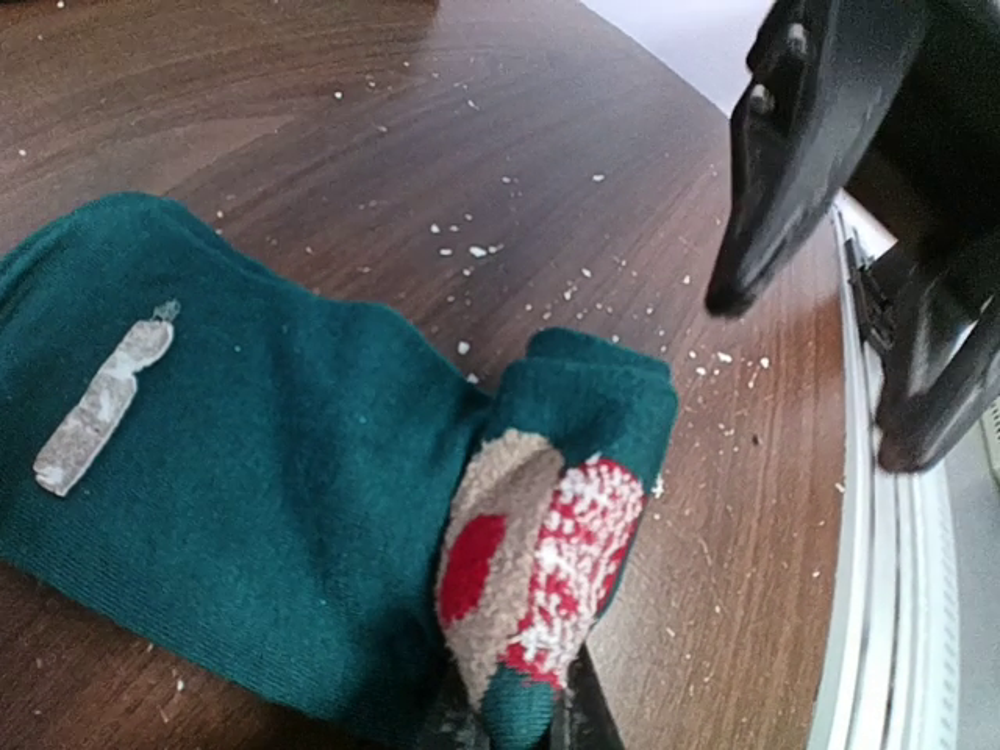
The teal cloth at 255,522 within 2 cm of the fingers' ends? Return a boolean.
False

